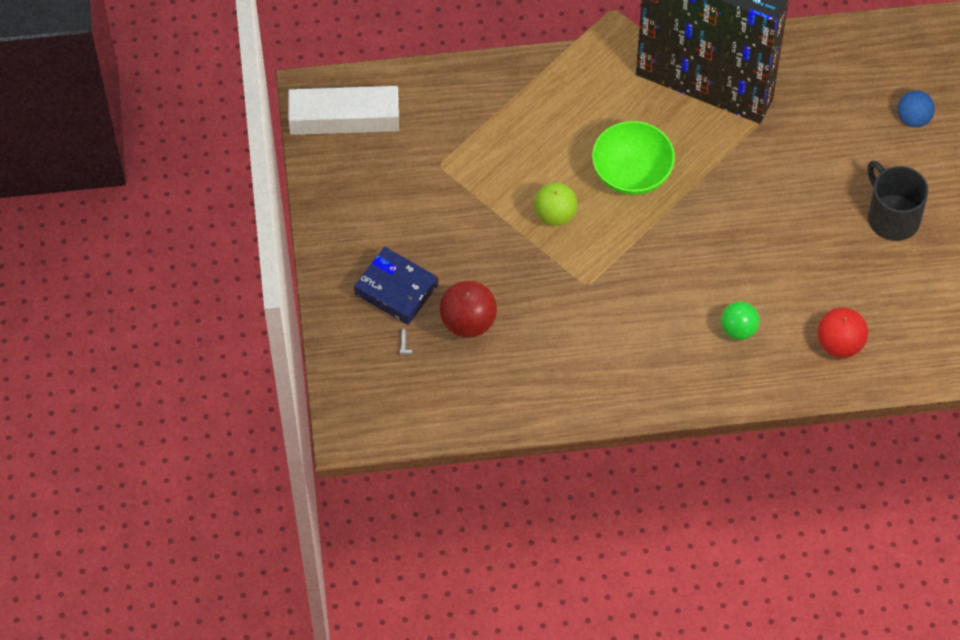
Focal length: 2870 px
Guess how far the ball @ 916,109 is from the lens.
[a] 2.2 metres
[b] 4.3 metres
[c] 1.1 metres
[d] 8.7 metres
[b]
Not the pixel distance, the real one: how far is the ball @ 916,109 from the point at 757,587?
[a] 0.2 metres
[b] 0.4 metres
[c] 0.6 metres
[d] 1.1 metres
[d]
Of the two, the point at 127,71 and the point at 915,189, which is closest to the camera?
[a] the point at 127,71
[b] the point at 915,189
[b]
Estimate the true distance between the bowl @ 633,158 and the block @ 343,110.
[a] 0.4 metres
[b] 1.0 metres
[a]
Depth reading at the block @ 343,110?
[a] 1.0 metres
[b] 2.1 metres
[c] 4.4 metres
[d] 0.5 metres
[c]
